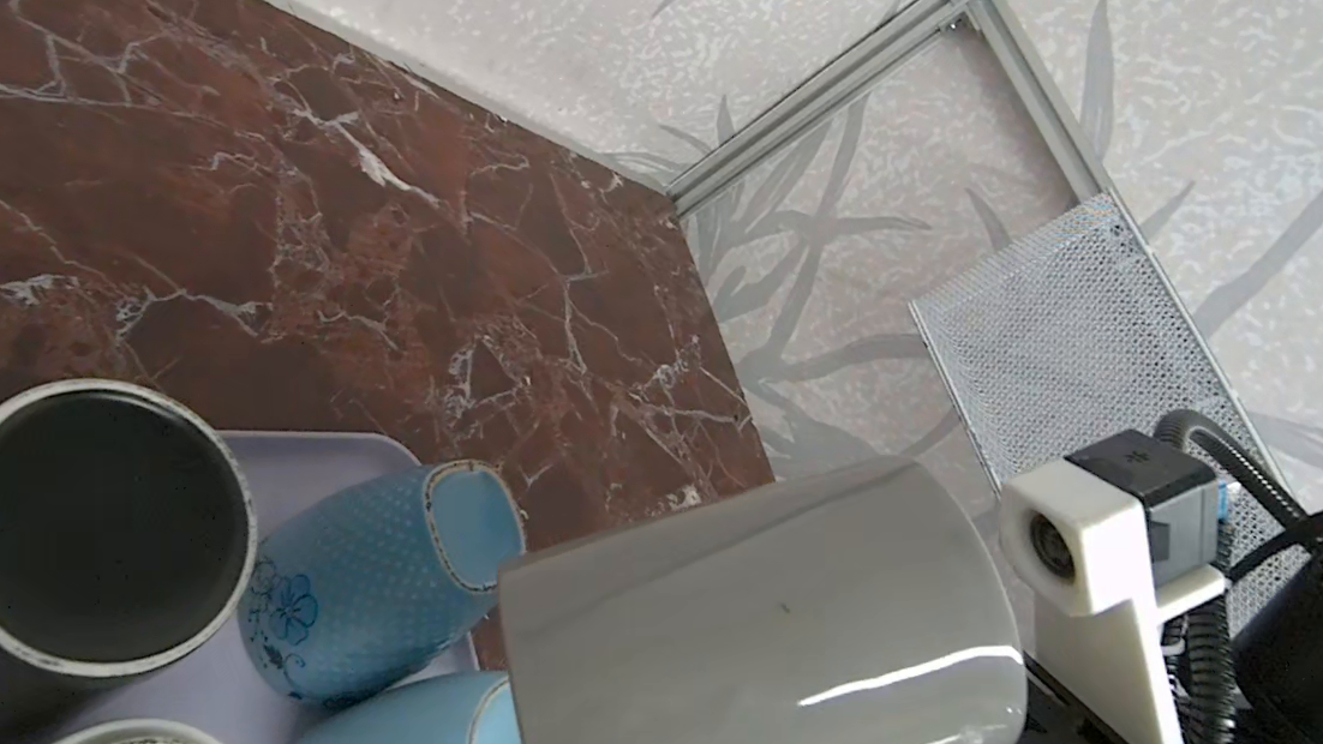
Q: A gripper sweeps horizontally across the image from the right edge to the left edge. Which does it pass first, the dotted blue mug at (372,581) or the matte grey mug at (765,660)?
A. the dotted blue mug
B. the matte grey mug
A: B. the matte grey mug
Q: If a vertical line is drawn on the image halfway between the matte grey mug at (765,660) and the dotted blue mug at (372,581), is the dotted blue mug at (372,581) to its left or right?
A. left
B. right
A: A. left
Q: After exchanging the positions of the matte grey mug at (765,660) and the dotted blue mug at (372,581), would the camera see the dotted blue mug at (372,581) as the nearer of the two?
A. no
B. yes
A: B. yes
